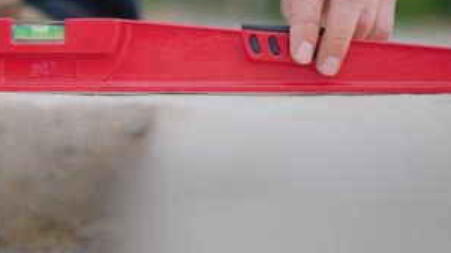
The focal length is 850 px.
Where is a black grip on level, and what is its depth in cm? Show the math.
Location: (273, 29)
Edge pixels: (241, 26), (324, 32)
Span in pixels = sqrt((324 - 241)^2 + (32 - 26)^2) = 83 px
Actual span: about 5.8 cm
Depth = focal length * actual span / span in pixels = 850 * 5.8 / 83 = 59.4 cm
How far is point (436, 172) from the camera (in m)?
0.497
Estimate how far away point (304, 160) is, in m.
0.497
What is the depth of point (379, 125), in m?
0.519
